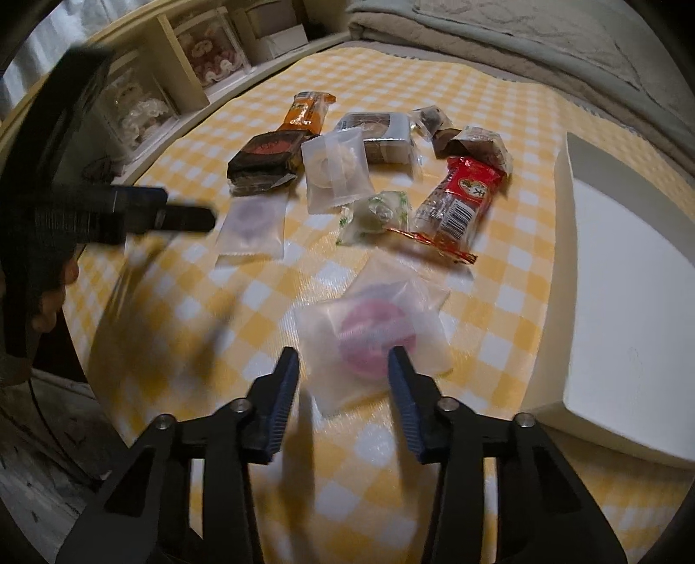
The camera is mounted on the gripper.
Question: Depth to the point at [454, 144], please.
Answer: approximately 8.4 inches

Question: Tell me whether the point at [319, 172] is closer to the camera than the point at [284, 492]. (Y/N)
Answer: N

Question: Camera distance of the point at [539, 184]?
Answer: approximately 7.8 inches

